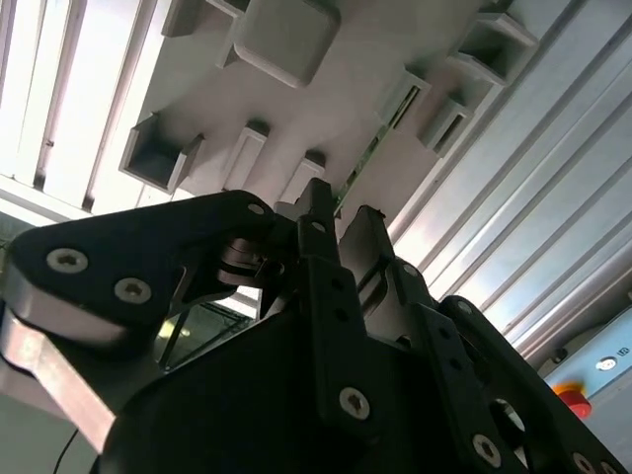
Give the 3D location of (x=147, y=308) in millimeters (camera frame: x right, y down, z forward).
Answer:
(-30, 13, 70)

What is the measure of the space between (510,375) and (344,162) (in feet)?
0.704

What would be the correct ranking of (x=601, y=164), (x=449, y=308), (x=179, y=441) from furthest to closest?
(x=601, y=164) → (x=449, y=308) → (x=179, y=441)

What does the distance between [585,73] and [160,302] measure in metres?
0.316

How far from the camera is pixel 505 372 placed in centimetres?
10.3

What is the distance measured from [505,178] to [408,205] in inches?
3.06

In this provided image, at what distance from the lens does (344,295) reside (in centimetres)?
9.1

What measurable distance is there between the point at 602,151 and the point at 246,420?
340mm

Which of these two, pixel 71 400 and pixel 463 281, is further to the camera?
pixel 463 281

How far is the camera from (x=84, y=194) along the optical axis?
31.9 centimetres

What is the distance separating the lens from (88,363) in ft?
0.219

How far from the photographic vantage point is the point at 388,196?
30.7cm

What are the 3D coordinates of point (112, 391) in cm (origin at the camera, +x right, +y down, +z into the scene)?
(-3.4, 2.6, 6.4)

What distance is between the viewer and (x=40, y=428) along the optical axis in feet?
4.011

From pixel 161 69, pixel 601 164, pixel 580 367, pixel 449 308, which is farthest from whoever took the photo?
pixel 580 367

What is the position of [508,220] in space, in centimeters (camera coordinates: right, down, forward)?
(16.2, -1.1, 32.5)

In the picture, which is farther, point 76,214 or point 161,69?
point 76,214

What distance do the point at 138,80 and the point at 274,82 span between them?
0.318 ft

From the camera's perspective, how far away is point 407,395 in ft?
0.268

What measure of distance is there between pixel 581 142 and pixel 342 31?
0.647ft

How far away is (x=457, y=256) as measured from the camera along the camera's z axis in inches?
13.57

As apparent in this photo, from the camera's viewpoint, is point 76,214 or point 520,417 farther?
point 76,214

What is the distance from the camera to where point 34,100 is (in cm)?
28.3
